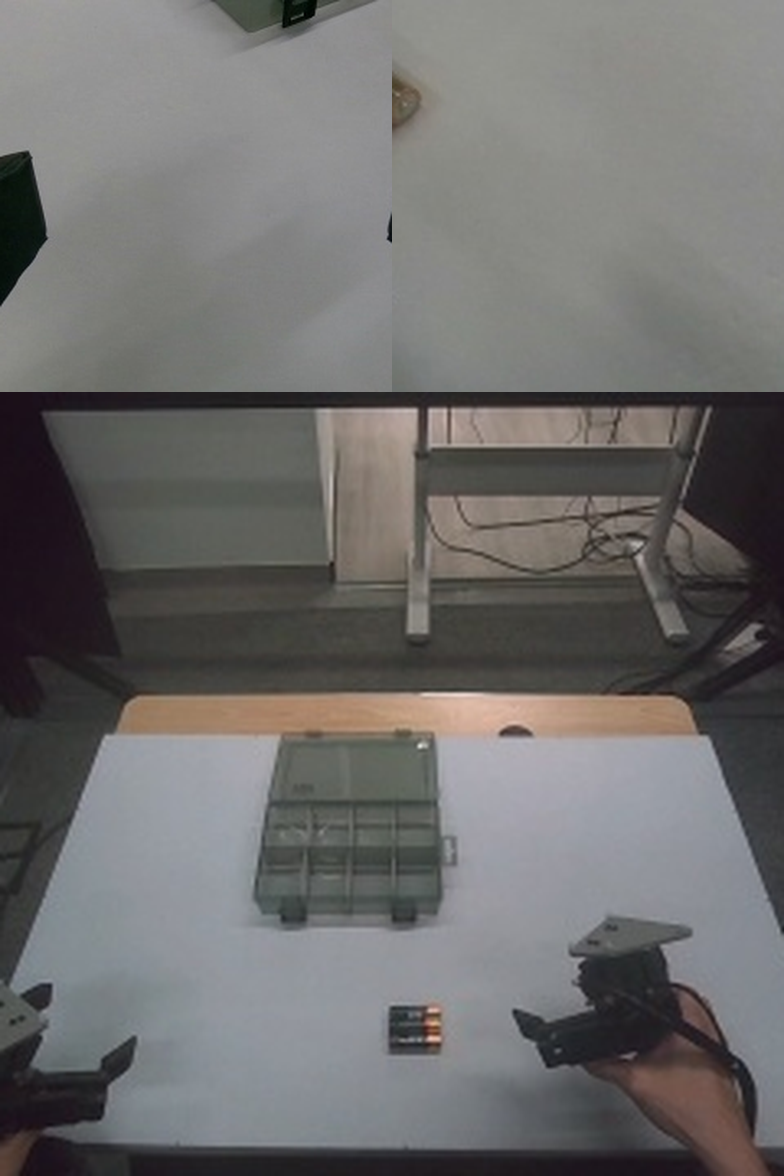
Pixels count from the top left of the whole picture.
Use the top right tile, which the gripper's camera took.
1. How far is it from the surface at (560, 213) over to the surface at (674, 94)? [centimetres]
Somewhere around 5.8 cm.
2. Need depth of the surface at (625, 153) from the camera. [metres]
0.179 m from the camera.
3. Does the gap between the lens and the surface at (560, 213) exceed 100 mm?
Yes
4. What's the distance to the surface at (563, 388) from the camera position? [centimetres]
15.4 cm or so.
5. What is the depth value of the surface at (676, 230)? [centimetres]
16.8 cm or so.
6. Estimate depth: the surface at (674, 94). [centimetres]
It's roughly 18.6 cm from the lens.
